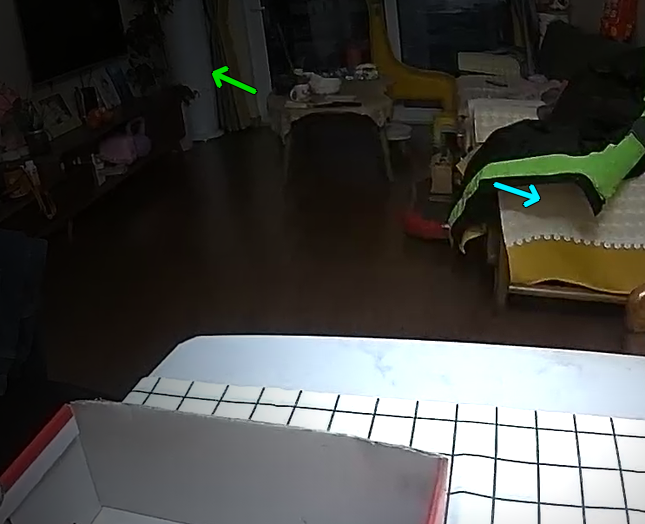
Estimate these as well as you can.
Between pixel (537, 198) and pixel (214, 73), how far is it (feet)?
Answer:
about 10.9 feet
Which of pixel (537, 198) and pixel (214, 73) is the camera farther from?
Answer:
pixel (214, 73)
